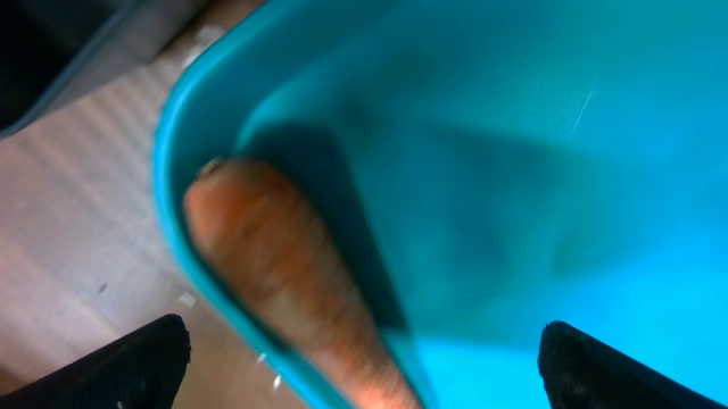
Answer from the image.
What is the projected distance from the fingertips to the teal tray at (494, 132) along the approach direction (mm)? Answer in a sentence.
To be level with the teal tray at (494, 132), the gripper must still advance 23 mm.
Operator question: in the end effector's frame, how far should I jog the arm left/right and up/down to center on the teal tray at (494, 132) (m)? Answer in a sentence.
The sideways and vertical offset from the gripper's axis to the teal tray at (494, 132) is 0.034 m right and 0.047 m up.
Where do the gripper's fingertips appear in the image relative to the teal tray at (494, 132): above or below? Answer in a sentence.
The gripper's fingertips appear below the teal tray at (494, 132) in the image.
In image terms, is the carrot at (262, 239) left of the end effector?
yes
